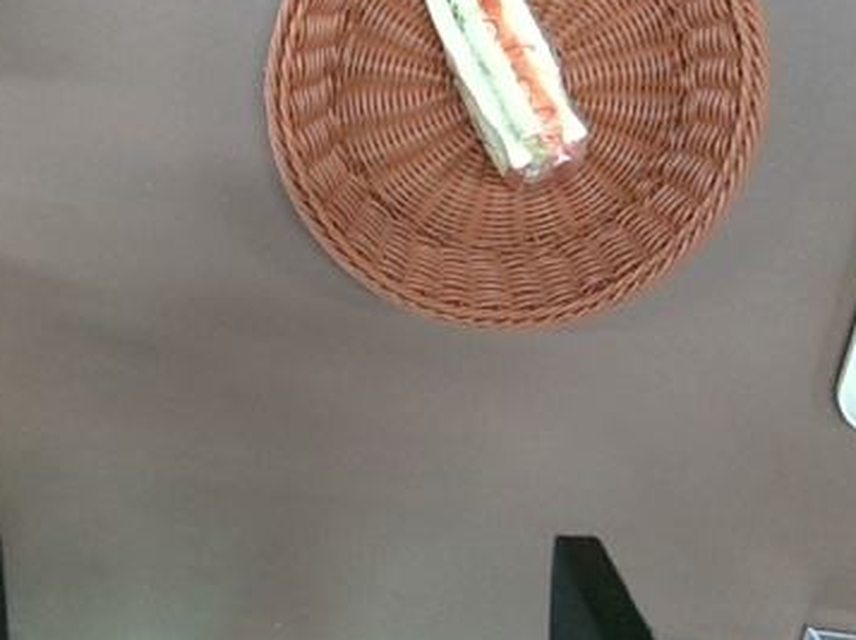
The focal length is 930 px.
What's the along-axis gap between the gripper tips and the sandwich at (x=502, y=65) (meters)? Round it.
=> Ignoring sideways offset, the sandwich at (x=502, y=65) is ahead of the fingertips along the tool axis by 0.41 m.
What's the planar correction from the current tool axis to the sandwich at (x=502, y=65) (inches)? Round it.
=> Aligning the claw with the sandwich at (x=502, y=65) in the gripper's own frame takes 4 in right and 4 in up.
